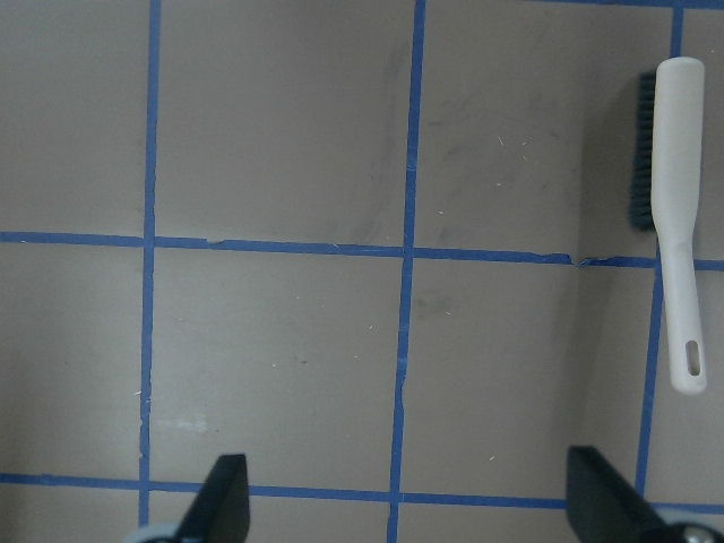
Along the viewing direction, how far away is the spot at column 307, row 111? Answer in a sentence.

The image puts the spot at column 307, row 111 at a depth of 0.480m.

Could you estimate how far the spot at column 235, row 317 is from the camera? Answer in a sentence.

In camera coordinates, the spot at column 235, row 317 has a depth of 0.497m.

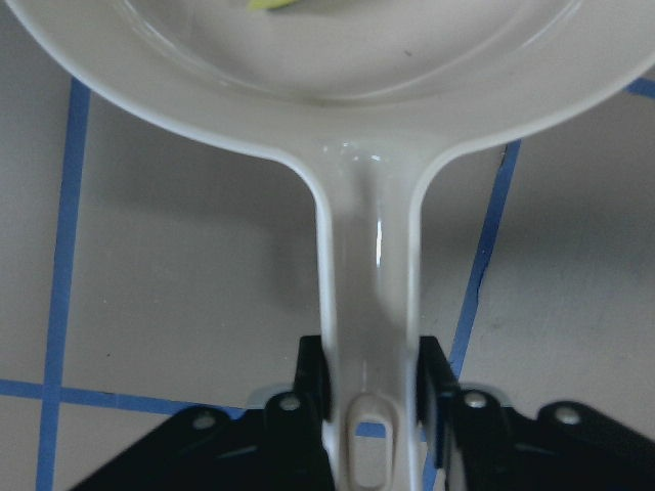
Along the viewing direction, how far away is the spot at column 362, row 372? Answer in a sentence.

The image puts the spot at column 362, row 372 at a depth of 0.148m.

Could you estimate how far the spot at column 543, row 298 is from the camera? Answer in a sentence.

In camera coordinates, the spot at column 543, row 298 has a depth of 0.299m.

